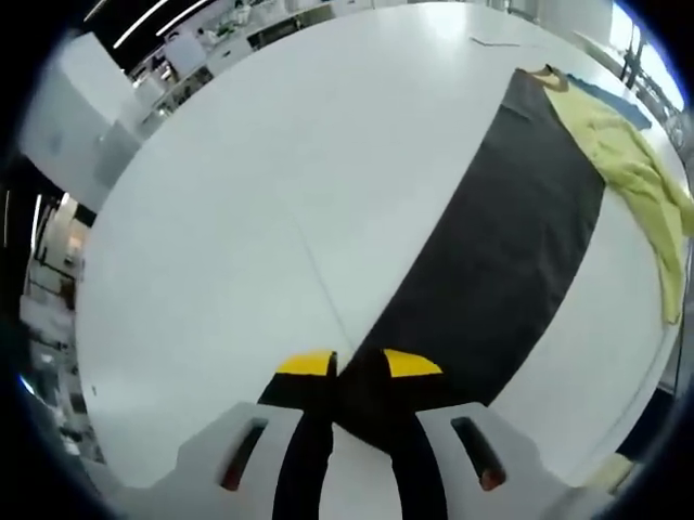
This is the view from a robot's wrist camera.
nearer the camera? the surface at column 332, row 79 or the surface at column 448, row 401
Answer in a sentence.
From the camera's viewpoint, the closer of the surface at column 332, row 79 and the surface at column 448, row 401 is the surface at column 448, row 401.
Who's farther from the camera here, the surface at column 344, row 262 or the surface at column 163, row 233? Answer in a sentence.
From the camera's viewpoint, the farther of the surface at column 344, row 262 and the surface at column 163, row 233 is the surface at column 163, row 233.
Say how far the surface at column 163, row 233 is from the surface at column 179, row 220. (Unit: meters) Answer in a sentence.
A straight line from the surface at column 163, row 233 to the surface at column 179, row 220 would be 0.041 m long.
I need to know which of the surface at column 420, row 353 and the surface at column 332, row 113 is farther from the camera. Answer in a sentence.
Of the surface at column 420, row 353 and the surface at column 332, row 113, the more remote from the camera is the surface at column 332, row 113.
I want to know how far the surface at column 179, row 220 is from the camera. (Unit: meters) Answer in a sentence.
The estimated depth of the surface at column 179, row 220 from the camera is 0.229 m.
